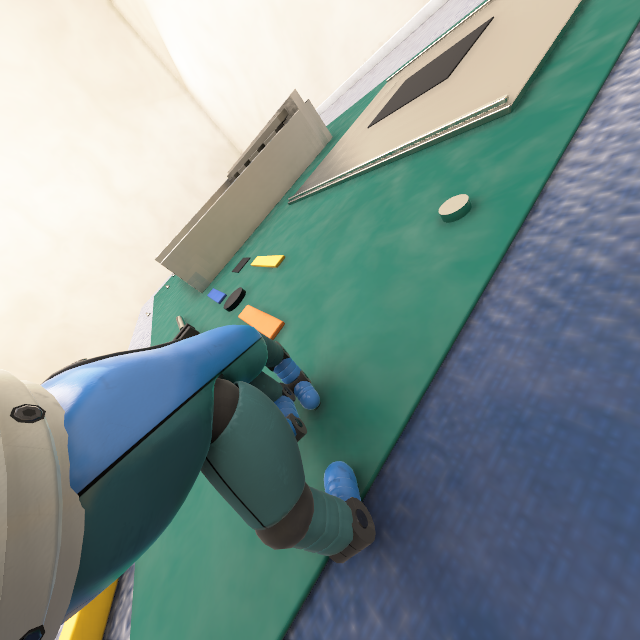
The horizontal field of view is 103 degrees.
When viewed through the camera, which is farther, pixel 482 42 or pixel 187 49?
pixel 187 49

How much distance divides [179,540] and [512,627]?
8.32 inches

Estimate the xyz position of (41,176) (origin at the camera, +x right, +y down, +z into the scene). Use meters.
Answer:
(-2.266, -1.167, 2.053)

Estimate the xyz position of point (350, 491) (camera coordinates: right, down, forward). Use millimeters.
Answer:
(14, 78, 115)

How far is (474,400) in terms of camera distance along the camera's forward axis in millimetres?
122

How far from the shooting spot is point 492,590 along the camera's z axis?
0.09 metres

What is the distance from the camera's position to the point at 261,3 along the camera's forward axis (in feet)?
4.63

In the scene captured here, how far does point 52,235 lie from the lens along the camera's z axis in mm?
2150

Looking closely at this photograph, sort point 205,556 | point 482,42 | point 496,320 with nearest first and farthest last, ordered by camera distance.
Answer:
point 496,320 → point 205,556 → point 482,42

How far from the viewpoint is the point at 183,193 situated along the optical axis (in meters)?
2.58

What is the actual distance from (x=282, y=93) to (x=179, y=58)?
1136 millimetres

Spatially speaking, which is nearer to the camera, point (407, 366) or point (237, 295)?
point (407, 366)

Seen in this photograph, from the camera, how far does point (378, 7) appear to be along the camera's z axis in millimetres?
1140

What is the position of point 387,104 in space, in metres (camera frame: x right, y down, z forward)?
(0.143, -0.457, 0.535)

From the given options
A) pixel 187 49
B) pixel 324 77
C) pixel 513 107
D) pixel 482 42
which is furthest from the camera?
pixel 187 49

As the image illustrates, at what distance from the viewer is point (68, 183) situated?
2.14 m

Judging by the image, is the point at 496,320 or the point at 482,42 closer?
the point at 496,320

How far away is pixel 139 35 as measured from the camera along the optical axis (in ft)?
7.21

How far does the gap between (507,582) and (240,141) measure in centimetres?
331.0

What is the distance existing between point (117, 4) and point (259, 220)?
300.8cm

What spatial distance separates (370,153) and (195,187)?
9.287ft

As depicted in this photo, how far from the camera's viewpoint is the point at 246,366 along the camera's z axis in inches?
4.09

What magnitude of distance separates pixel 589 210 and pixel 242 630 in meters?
0.28
